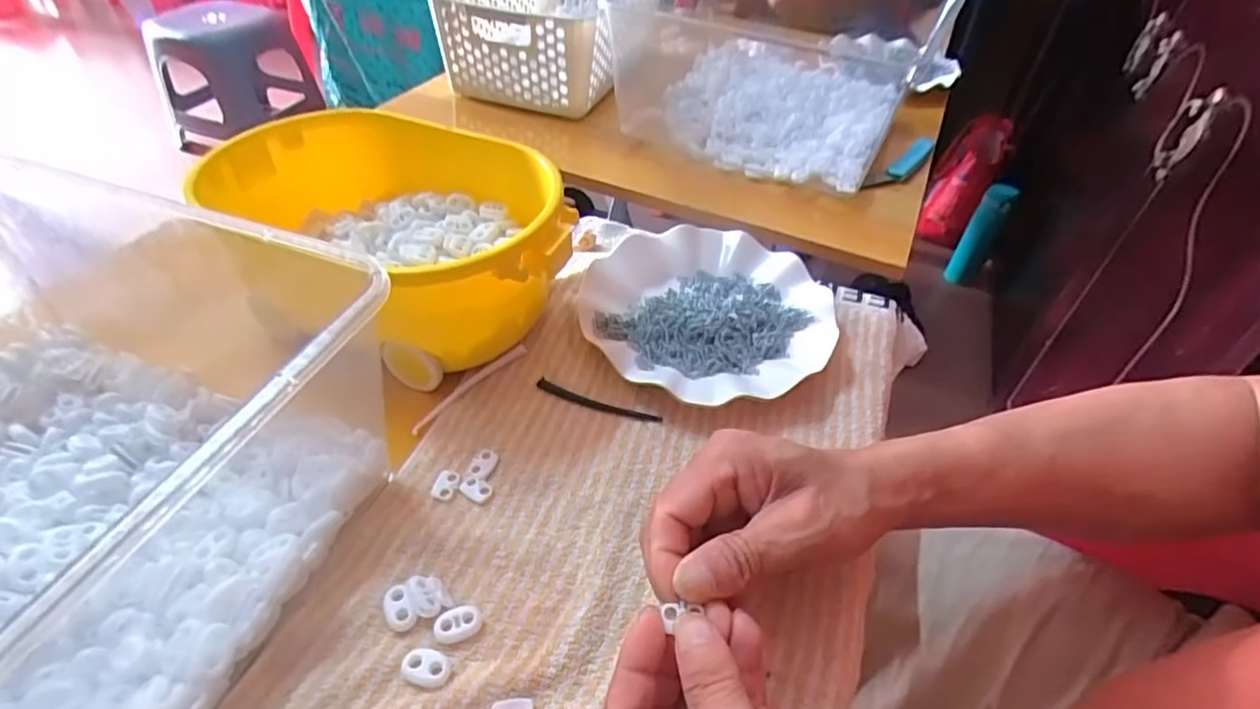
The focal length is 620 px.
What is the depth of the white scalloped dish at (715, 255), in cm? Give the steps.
Edge pixels: (578, 318), (837, 320)
Actual size: about 19.4 cm
Size in pixels = sqrt((837 - 578)^2 + (320 - 318)^2) = 259 px
Distance from the camera = focal length * actual size / size in pixels = 620 * 19.4 / 259 = 46.4 cm
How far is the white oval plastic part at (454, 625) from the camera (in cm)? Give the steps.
Edge pixels: (433, 625), (481, 625)
Actual size: about 2.3 cm
Size in pixels = 481 - 433 = 48 px
Distance from the camera = focal length * actual size / size in pixels = 620 * 2.3 / 48 = 29.7 cm
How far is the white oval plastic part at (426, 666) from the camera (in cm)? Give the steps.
Edge pixels: (400, 668), (452, 668)
Actual size: about 2.4 cm
Size in pixels = 452 - 400 = 52 px
Distance from the camera = focal length * actual size / size in pixels = 620 * 2.4 / 52 = 28.6 cm
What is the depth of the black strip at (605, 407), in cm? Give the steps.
Edge pixels: (537, 381), (661, 422)
Actual size: about 8.6 cm
Size in pixels = sqrt((661 - 537)^2 + (422 - 381)^2) = 131 px
Distance from the camera = focal length * actual size / size in pixels = 620 * 8.6 / 131 = 40.7 cm
